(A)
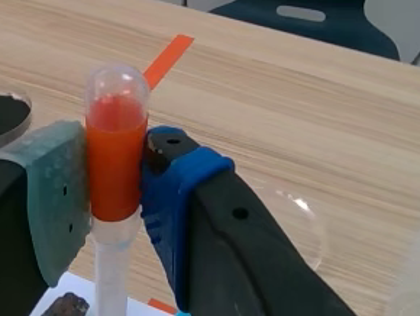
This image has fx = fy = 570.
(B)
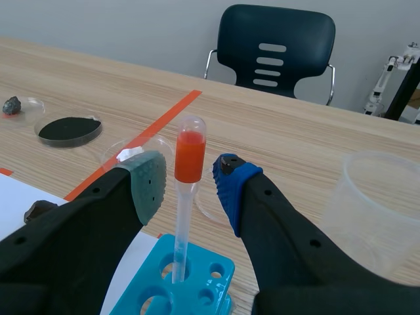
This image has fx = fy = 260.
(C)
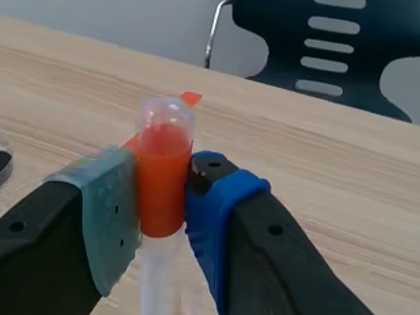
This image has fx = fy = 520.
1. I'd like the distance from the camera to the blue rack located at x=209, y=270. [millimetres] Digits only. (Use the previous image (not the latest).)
150
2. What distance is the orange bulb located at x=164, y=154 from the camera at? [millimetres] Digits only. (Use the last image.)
114
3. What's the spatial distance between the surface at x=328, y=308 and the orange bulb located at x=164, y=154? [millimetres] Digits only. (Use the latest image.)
56
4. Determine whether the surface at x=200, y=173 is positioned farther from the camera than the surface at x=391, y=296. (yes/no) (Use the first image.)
no
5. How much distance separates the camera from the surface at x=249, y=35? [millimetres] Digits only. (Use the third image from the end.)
627
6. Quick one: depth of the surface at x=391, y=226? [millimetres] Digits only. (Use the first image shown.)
439
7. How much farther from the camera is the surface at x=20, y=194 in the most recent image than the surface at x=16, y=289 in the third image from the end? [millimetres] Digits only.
287
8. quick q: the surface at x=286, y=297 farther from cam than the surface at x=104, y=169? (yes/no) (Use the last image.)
no
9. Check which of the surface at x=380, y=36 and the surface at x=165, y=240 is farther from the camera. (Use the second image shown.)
surface at x=380, y=36
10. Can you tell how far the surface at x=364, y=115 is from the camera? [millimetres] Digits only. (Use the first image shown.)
540
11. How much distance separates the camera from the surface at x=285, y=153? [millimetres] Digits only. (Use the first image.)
488
